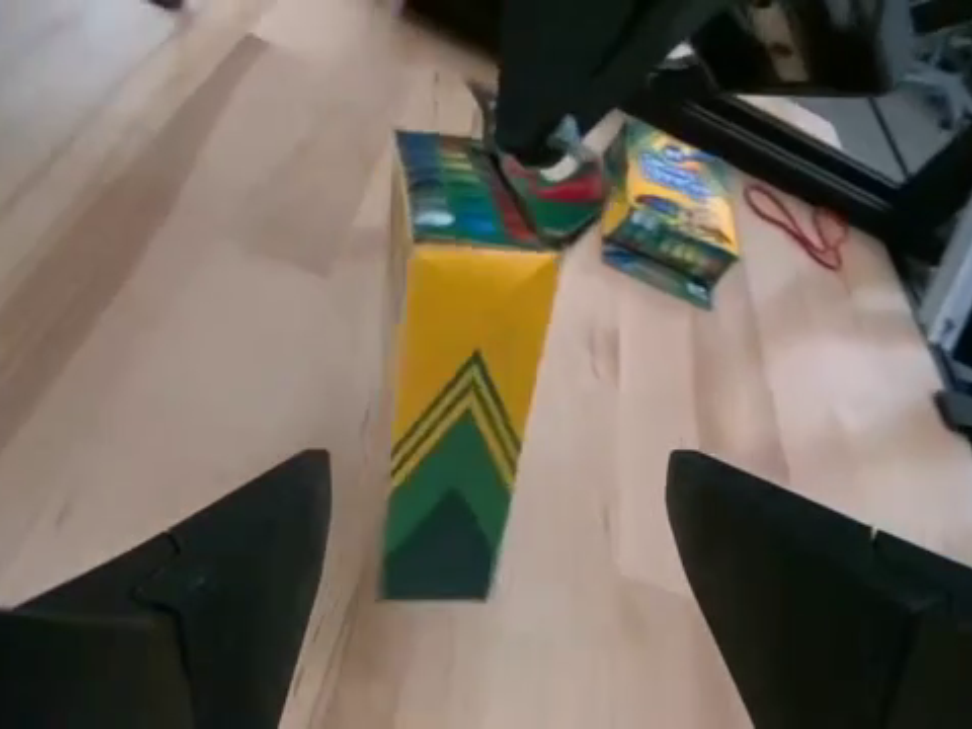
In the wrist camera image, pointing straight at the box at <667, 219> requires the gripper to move up.
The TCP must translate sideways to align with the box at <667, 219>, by 10.9 cm right.
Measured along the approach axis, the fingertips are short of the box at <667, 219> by 26.5 cm.
